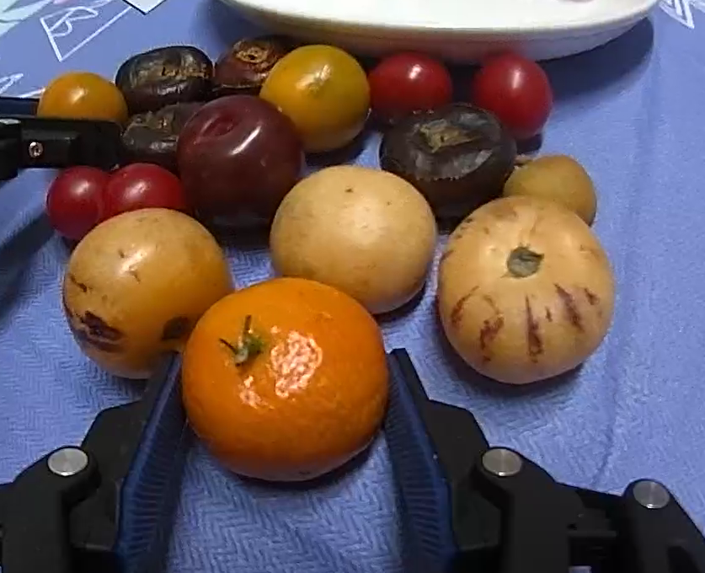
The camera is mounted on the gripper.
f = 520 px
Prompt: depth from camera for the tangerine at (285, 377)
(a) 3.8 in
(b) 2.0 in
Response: a

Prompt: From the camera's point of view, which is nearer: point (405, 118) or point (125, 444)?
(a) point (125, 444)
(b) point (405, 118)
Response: a

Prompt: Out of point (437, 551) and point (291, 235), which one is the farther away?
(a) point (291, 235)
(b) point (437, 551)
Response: a

